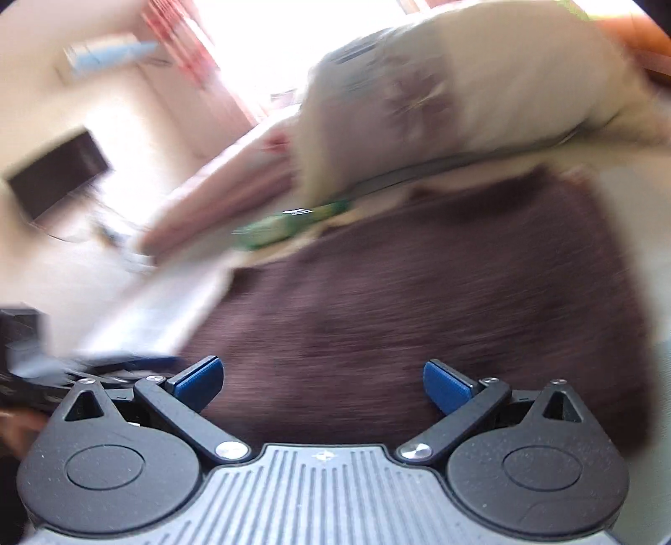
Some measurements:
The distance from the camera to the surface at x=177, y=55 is 214.5 cm.
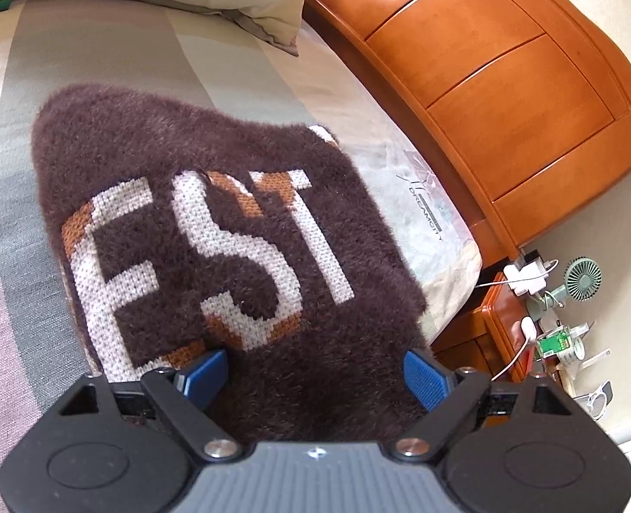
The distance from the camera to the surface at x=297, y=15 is 50.9 cm.
